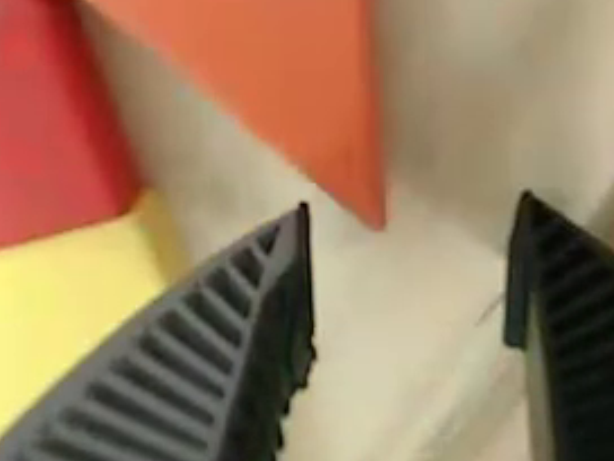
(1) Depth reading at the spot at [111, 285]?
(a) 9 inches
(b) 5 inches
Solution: b
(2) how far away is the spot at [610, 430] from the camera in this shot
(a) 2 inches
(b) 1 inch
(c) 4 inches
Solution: c
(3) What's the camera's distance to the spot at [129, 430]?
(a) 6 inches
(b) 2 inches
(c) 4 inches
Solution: c
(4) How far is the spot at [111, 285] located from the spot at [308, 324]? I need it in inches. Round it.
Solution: 1 inch
